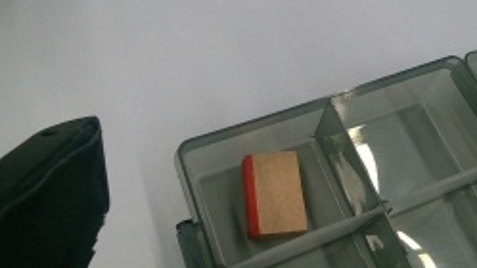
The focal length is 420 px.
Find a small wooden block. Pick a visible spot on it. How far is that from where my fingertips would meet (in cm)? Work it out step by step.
Where the fingertips would meet: pixel (304, 127), depth ≈ 11.2 cm
Small wooden block: pixel (272, 188), depth ≈ 17.7 cm
Ahead = object depth − fingertip depth = 17.7 − 11.2 = 6.5 cm
Right of the fingertips ≈ -0.8 cm
Down from the fingertips ≈ 3.0 cm
Distance = √(ahead² + right² + down²) = √(6.5² + (-0.8)² + 3.0²) = 7.2 cm
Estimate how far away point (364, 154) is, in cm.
20.3
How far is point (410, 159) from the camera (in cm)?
20.3
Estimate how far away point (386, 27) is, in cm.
24.2
